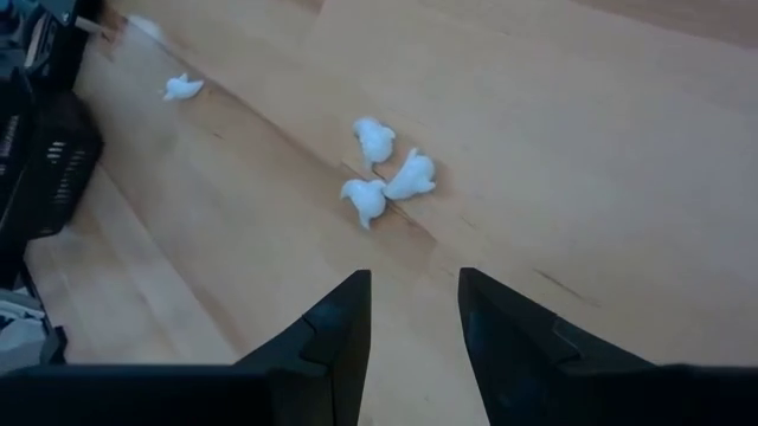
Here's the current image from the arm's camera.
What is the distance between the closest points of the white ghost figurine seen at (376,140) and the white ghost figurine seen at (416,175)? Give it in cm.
1.0 cm.
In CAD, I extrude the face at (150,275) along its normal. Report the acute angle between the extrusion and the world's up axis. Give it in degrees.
0°.
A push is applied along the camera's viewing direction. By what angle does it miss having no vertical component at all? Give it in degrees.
56°.
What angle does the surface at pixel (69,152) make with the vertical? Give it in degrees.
6°.
